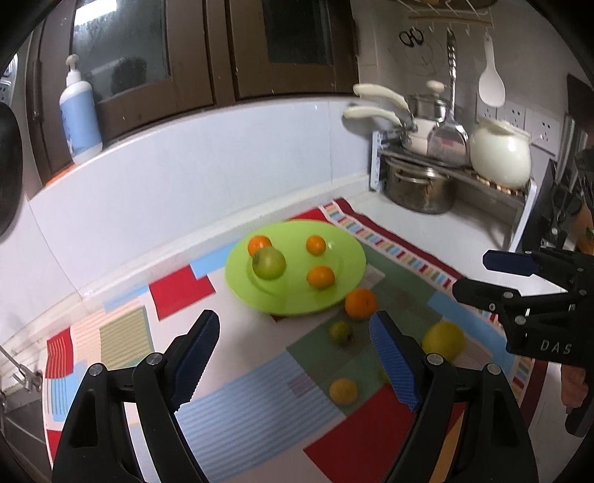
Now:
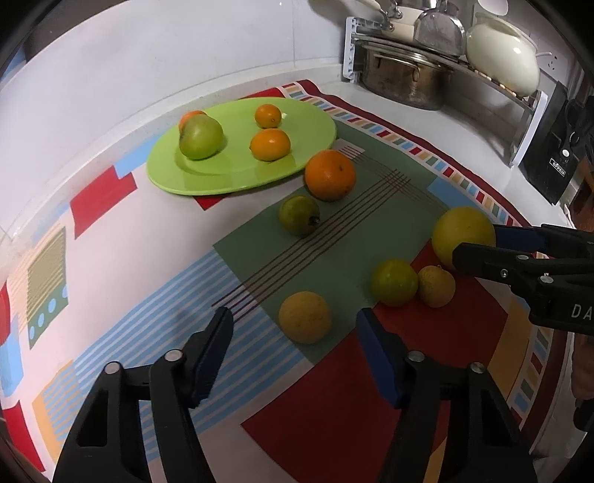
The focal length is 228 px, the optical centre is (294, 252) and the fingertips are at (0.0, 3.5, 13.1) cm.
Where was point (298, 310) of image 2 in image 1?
[339, 388]
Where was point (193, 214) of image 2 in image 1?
[268, 324]
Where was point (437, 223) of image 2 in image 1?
[427, 332]
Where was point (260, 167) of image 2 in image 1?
[314, 294]
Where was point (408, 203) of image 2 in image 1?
[411, 317]
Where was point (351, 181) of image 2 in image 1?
[373, 309]
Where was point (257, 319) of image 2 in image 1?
[316, 393]
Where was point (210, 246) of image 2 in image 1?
[283, 348]
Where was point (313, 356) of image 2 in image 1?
[347, 412]
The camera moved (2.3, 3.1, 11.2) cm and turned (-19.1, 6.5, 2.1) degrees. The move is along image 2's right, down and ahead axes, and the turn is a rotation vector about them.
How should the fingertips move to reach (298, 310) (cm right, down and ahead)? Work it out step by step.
Same point in image 1: (339, 388)
Lens distortion: too large to triangulate
Depth ≈ 11.5 cm
Right of the camera = (x − centre x) × depth / focal length = (298 − 294) × 11.5 / 228 = 0.2 cm
Down from the camera = (y − centre y) × depth / focal length = (310 − 252) × 11.5 / 228 = 2.9 cm
From the fingertips = (right, down, depth) − fingertips = (0.2, 2.9, 11.5) − (0.0, 3.5, 13.1) = (0.2, -0.6, -1.6) cm
Would closing now pinch that exact spot? yes
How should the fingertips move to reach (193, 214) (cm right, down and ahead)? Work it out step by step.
Same point in image 1: (268, 324)
Lens distortion: too large to triangulate
Depth ≈ 18.3 cm
Right of the camera ≈ -8.7 cm
Down from the camera ≈ -3.2 cm
From the fingertips = (right, down, depth) − fingertips = (-8.7, -3.2, 18.3) − (0.0, 3.5, 13.1) = (-8.7, -6.7, 5.2) cm
Would closing now pinch that exact spot? no
